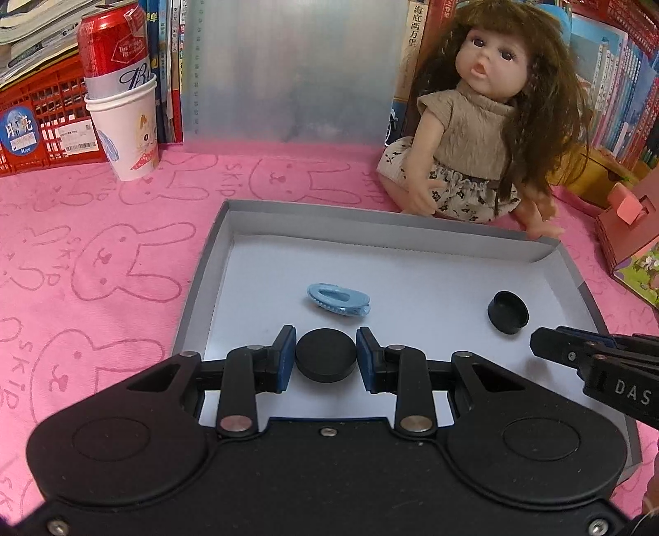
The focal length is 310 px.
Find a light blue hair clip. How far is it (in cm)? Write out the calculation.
Pixel: (338, 302)
Edges: (307, 292), (370, 308)
Apparent size = √((370 - 307)² + (308 - 292)²) = 65 px
Actual size ≈ 4.0 cm
Distance from the camera = focal length · actual size / apparent size = 310 · 4.0 / 65 = 19.1 cm
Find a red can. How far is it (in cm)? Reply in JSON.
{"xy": [113, 45], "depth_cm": 15.6}
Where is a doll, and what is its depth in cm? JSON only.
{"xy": [474, 136], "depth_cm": 24.2}
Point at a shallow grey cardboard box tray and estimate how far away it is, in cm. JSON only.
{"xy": [206, 264], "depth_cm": 17.1}
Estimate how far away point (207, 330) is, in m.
0.167
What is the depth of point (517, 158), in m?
0.244
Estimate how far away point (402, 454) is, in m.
0.050
